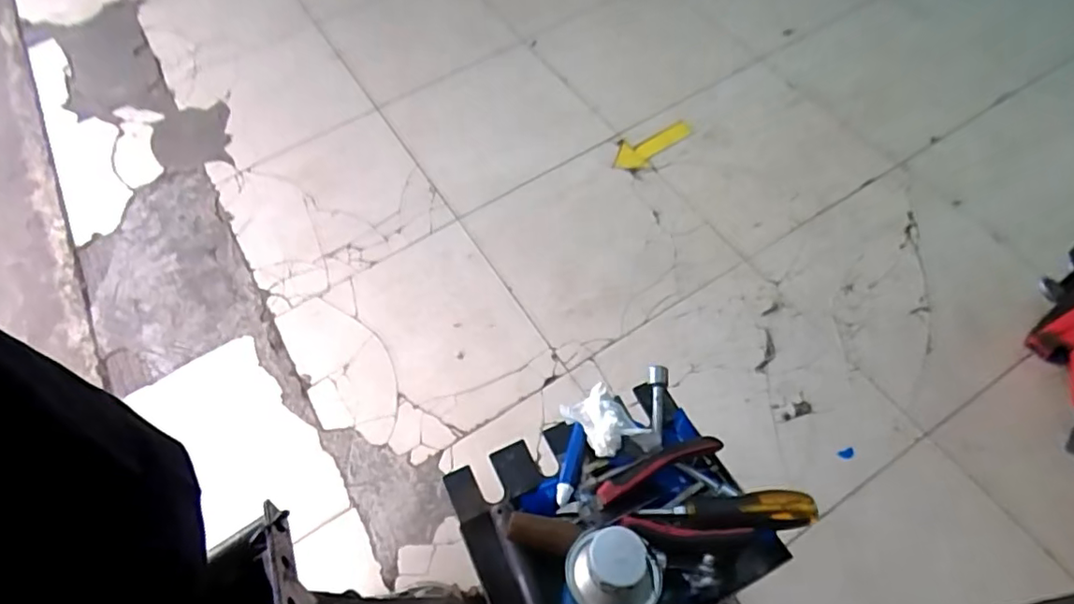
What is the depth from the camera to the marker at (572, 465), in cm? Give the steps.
Edges: (576, 422), (560, 508)
Actual size across the line of sight ~ 8.1 cm
Size in pixels = sqrt((576 - 560)**2 + (508 - 422)**2) = 87 px
Focal length ~ 570 px
Distance = focal length * actual size / size in pixels = 570 * 8.1 / 87 = 53.1 cm
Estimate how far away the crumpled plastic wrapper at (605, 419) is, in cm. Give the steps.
Edges: (564, 405), (611, 457)
Actual size across the line of sight ~ 6.5 cm
Size in pixels = sqrt((611 - 564)**2 + (457 - 405)**2) = 70 px
Distance = focal length * actual size / size in pixels = 570 * 6.5 / 70 = 52.9 cm
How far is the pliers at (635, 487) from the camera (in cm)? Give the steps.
Edges: (592, 501), (754, 532)
Actual size across the line of sight ~ 14.4 cm
Size in pixels = sqrt((754 - 592)**2 + (532 - 501)**2) = 165 px
Distance = focal length * actual size / size in pixels = 570 * 14.4 / 165 = 49.7 cm
